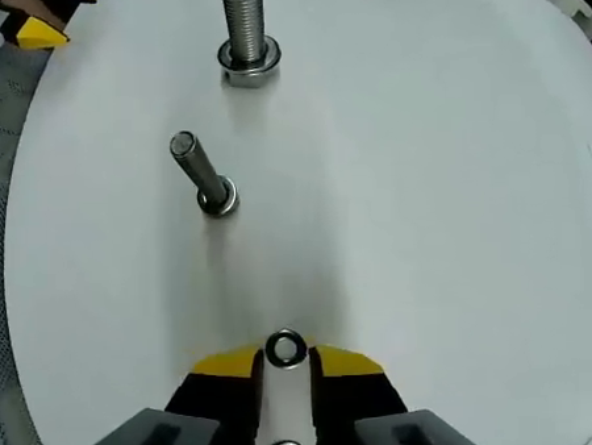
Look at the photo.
(1) What's the camera's distance to the spot at (316, 24), in mm?
Solution: 175
(2) How far into the scene is the spot at (175, 353), counting from the camera, in mm?
Solution: 120
(3) How far does the spot at (311, 208) lie from the point of view of this shot, in mm?
Solution: 142
